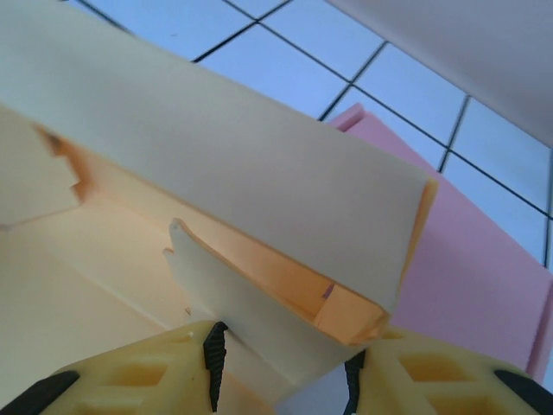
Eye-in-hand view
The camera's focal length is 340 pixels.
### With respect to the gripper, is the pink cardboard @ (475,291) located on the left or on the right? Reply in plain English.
Right!

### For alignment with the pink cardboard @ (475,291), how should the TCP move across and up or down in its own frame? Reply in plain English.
The sideways and vertical offset from the gripper's axis to the pink cardboard @ (475,291) is 9.6 centimeters to the right and 3.8 centimeters down.

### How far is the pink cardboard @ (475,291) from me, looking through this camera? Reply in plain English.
The pink cardboard @ (475,291) sits about 16.7 centimeters away.

